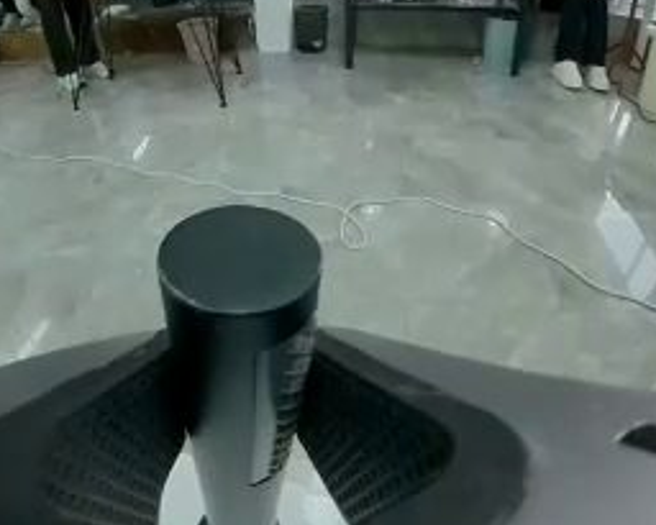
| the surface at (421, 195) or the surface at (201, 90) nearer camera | The surface at (421, 195) |
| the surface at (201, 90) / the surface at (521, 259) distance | 1.7 m |
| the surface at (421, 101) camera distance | 1.8 m |
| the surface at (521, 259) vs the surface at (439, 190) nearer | The surface at (521, 259) |
